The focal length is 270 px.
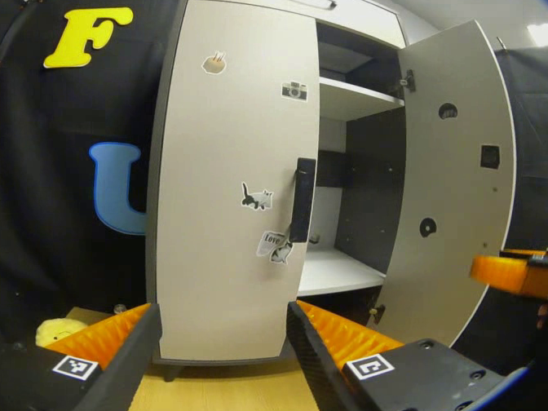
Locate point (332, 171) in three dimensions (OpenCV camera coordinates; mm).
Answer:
(184, -115, 792)

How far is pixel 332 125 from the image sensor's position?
30.57 inches

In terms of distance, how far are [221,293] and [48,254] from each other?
0.645 m

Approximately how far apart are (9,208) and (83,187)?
306 millimetres

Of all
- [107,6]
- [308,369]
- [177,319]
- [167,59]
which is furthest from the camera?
[107,6]

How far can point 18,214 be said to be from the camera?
53.3cm

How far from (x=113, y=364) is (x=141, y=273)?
767mm

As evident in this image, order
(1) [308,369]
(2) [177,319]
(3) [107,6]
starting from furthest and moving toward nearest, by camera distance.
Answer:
1. (3) [107,6]
2. (2) [177,319]
3. (1) [308,369]

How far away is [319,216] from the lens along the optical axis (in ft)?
2.624

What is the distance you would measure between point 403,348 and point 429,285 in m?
0.461

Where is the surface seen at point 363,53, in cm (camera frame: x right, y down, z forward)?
(26.1, -43.8, 55.4)

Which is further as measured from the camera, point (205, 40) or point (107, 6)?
point (107, 6)

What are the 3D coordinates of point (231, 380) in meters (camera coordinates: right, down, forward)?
(-0.082, 0.546, 0.558)

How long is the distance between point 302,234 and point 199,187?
7.25 inches

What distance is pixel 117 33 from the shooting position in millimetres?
562

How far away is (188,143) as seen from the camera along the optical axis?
367 mm

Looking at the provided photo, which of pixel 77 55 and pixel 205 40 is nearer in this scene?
pixel 205 40

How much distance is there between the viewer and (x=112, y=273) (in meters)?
0.691

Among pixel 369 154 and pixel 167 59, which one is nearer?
pixel 167 59

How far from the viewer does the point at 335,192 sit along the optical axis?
2.633ft

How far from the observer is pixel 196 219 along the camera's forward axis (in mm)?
391

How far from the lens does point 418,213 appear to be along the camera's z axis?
49.2 cm

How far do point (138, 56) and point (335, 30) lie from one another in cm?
59.6
